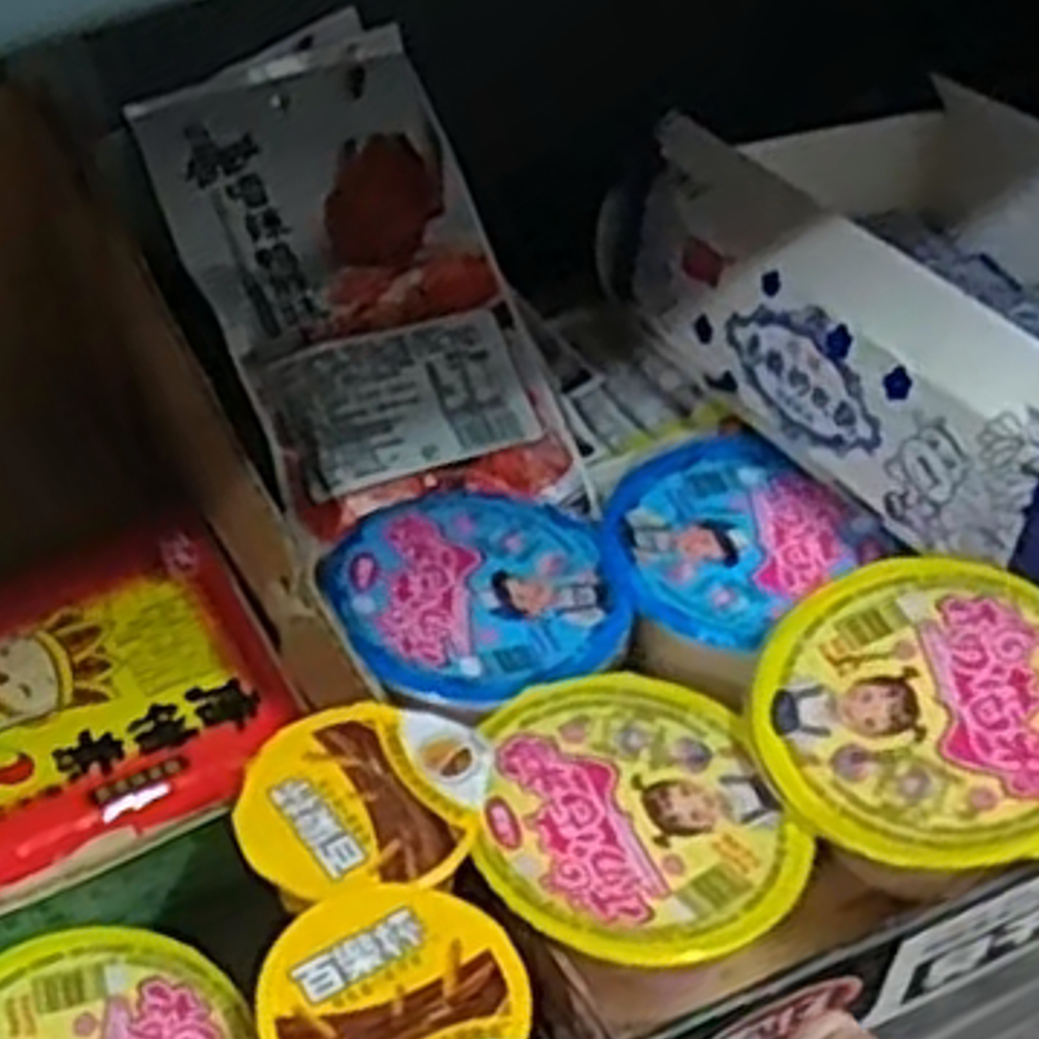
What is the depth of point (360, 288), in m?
0.574
